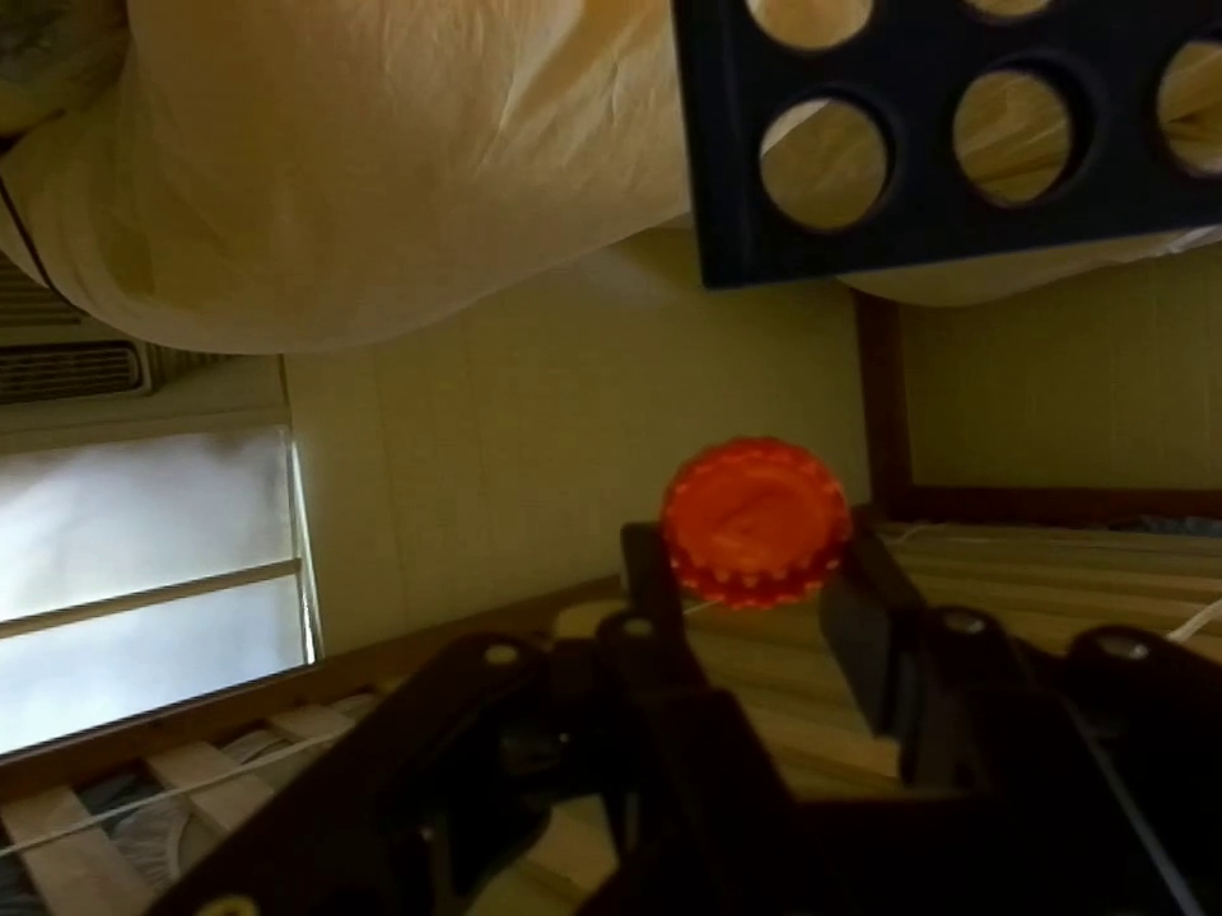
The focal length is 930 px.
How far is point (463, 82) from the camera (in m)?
0.429
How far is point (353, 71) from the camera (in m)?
0.407
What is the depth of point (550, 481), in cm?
161.4
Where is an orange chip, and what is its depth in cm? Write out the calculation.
Pixel: (756, 520)
Opposite edges: (660, 527), (850, 518)
Apparent size = sqrt((850 - 660)^2 + (527 - 518)^2) = 190 px
Actual size ≈ 3.3 cm
Depth = focal length * actual size / apparent size = 930 * 3.3 / 190 = 16.2 cm
